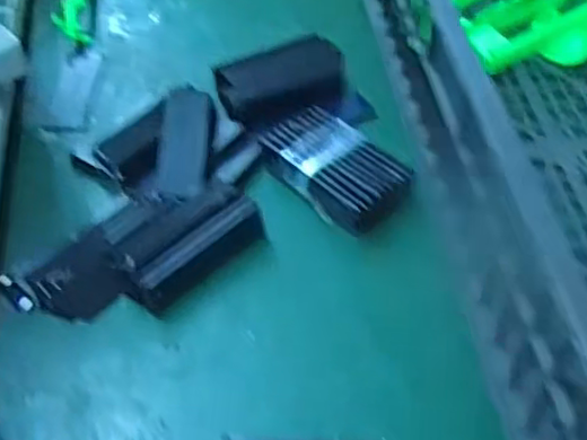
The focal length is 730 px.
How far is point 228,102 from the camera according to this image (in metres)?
0.57

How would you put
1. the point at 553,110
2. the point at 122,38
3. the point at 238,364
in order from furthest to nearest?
the point at 122,38 > the point at 553,110 > the point at 238,364

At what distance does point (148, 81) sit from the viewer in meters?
0.63

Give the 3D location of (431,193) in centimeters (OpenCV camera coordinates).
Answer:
(10.0, -1.9, 51.3)

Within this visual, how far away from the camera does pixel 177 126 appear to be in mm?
533

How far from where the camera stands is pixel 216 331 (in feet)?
1.49

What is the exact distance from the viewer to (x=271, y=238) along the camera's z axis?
502mm

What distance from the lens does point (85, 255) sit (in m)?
0.47

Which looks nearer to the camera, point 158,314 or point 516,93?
point 158,314

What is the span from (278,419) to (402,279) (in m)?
0.12

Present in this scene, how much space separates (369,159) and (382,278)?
0.285 feet

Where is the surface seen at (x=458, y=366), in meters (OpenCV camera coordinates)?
(0.099, 0.087, 0.424)

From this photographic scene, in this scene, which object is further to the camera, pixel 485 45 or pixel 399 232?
pixel 485 45

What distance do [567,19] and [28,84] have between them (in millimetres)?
461

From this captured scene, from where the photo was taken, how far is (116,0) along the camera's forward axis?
2.316ft

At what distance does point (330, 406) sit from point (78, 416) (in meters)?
0.14

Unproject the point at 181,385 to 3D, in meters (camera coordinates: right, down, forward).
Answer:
(-0.065, 0.097, 0.433)

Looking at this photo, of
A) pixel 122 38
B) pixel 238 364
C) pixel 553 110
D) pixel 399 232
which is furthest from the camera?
pixel 122 38

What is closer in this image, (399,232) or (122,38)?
(399,232)

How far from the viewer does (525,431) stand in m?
0.39

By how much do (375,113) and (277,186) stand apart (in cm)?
11.2

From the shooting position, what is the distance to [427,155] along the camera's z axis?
20.98 inches

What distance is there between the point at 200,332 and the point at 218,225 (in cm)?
6.8
